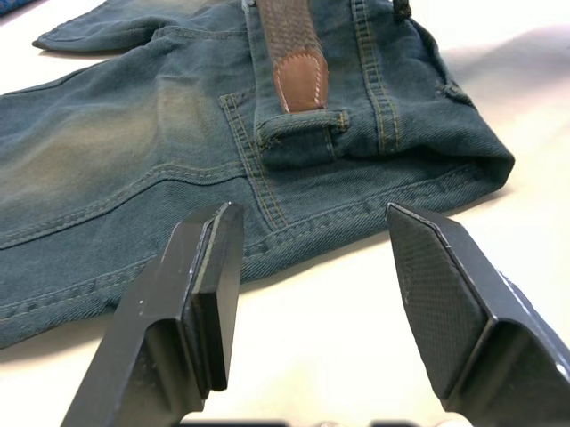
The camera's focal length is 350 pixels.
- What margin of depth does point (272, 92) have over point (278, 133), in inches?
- Around 1.2 inches, I think.
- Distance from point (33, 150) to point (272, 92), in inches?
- That's roughly 7.3 inches.
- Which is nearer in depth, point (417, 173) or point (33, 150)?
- Should be point (417, 173).
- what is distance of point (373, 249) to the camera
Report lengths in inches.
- About 6.2 inches.
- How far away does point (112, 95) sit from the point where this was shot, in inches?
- Somewhere near 11.6 inches.
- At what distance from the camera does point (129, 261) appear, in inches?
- I'd say 6.9 inches.
